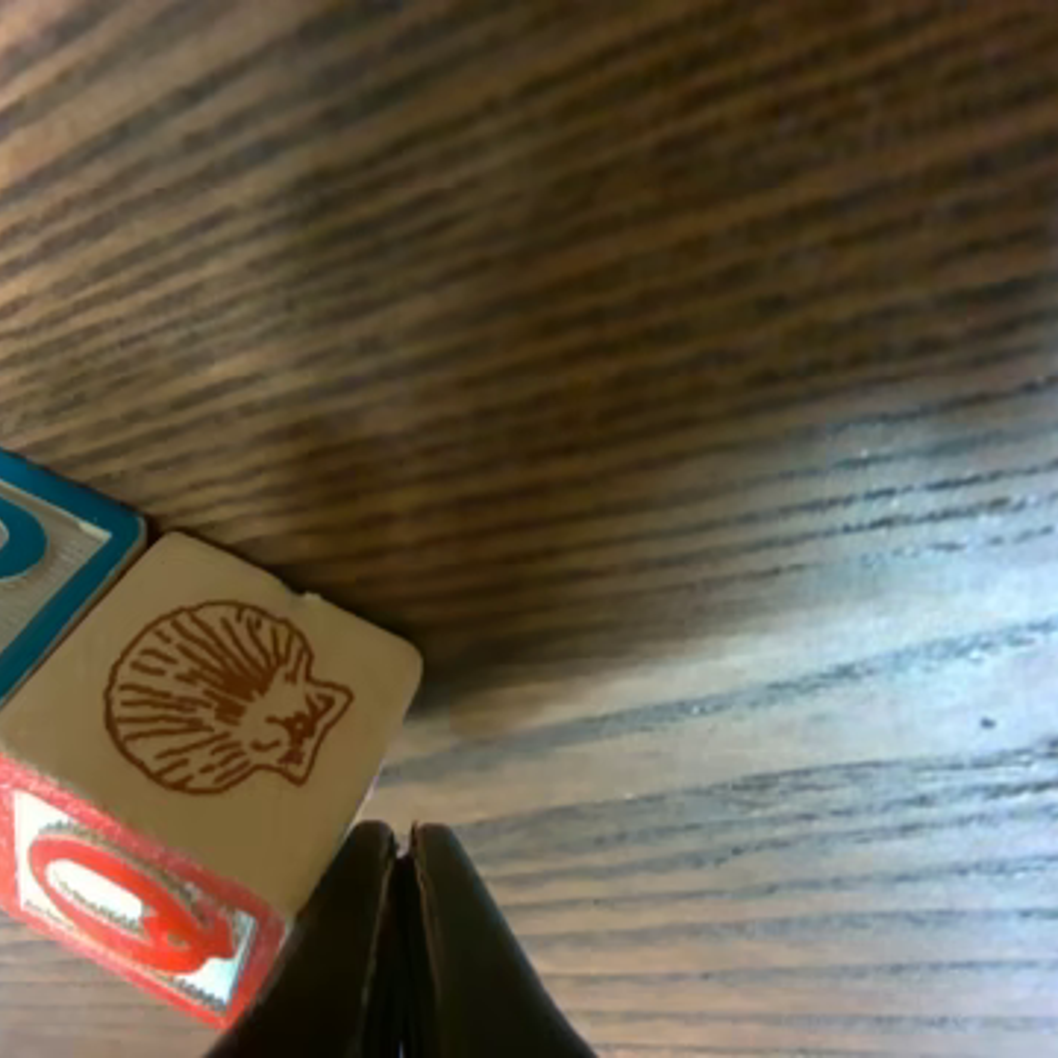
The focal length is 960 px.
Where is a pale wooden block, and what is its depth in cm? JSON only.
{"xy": [183, 745], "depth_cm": 8.3}
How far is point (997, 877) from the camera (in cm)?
9.0
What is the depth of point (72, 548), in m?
0.09
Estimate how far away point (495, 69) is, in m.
0.06
